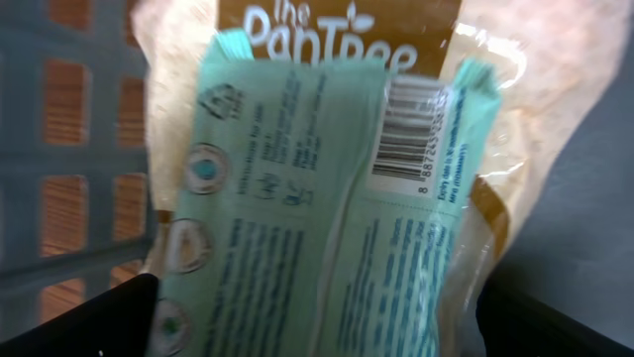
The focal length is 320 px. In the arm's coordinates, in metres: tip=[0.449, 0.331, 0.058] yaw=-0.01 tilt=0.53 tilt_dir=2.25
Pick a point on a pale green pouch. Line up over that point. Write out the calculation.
Pale green pouch: at (333, 162)
Where the gripper would land: (314, 293)
Error right in the picture ≈ 0.010 m
Error up in the picture ≈ 0.039 m
Picture right, in the arm's axes = (cos(yaw), sin(yaw)) = (cos(-0.01), sin(-0.01)) = (1.000, -0.010)
Picture up, in the arm's axes = (-sin(yaw), cos(yaw)) = (0.010, 1.000)
Move = error right × picture right + error up × picture up = 0.010 × (1.000, -0.010) + 0.039 × (0.010, 1.000) = (0.010, 0.039) m
Goal = tip + move = (0.449, 0.331) + (0.010, 0.039) = (0.459, 0.370) m
Distance to move = √(0.010² + 0.039²) = 0.040 m
Lined up to begin with (within 0.02 m)? 0.040 ≥ 0.02, so no
